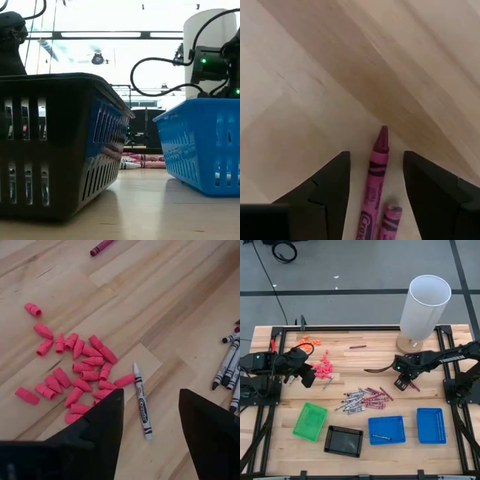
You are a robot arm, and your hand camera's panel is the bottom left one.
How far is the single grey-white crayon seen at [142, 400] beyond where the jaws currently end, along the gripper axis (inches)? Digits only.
5.2
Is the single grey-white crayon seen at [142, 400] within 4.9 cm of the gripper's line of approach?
no
